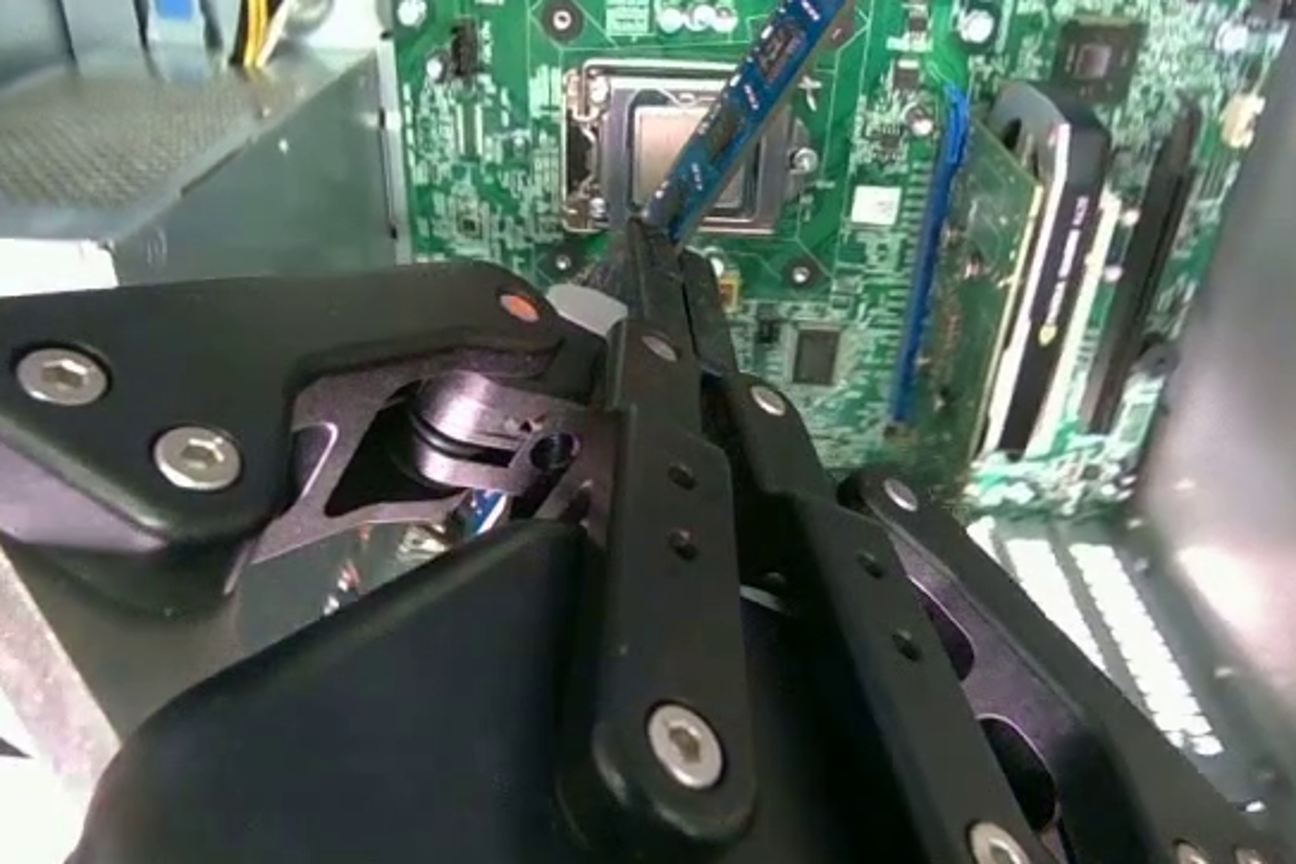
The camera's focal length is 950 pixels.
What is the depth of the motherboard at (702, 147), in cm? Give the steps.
Real size ≈ 24.3 cm
Edge pixels: (404, 147), (1247, 147)
Apparent size = 1247 − 404 = 843 px
Distance = focal length × real size ÷ apparent size = 950 × 24.3 ÷ 843 = 27.4 cm
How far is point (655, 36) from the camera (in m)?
0.268
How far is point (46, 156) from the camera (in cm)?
19.8
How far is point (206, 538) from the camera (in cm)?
6.9
